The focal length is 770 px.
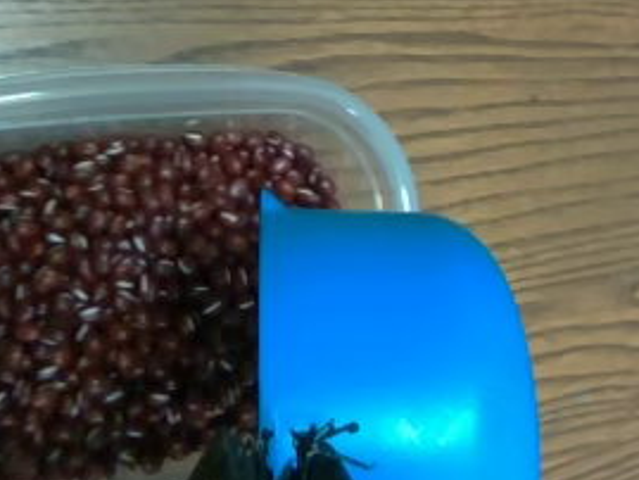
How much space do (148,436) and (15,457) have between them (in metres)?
0.034

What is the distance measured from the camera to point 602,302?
14.06 inches

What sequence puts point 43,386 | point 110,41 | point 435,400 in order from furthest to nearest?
point 110,41, point 43,386, point 435,400

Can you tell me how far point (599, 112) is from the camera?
35.5 centimetres

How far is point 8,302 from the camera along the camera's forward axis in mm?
197

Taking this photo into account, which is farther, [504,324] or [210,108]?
[210,108]

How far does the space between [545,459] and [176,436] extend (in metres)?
0.193

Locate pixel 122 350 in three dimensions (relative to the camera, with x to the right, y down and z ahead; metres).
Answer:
(-0.053, 0.029, 0.205)

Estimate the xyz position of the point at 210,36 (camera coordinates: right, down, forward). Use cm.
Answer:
(-3.9, -7.2, 26.9)

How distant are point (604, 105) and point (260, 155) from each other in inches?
7.83

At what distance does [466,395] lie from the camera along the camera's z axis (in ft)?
0.354

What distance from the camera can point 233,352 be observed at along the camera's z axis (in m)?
0.218

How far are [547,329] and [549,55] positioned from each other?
0.120 metres

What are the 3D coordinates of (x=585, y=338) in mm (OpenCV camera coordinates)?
(119, 44, 353)

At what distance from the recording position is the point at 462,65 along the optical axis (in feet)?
1.049

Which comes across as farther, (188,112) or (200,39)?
(200,39)

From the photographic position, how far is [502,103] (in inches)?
12.96

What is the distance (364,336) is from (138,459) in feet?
0.399

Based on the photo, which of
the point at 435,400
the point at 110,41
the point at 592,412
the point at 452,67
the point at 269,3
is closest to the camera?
the point at 435,400

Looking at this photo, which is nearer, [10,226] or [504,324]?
[504,324]

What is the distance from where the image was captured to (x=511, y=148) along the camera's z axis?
0.332 meters

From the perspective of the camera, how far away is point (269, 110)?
0.693 feet
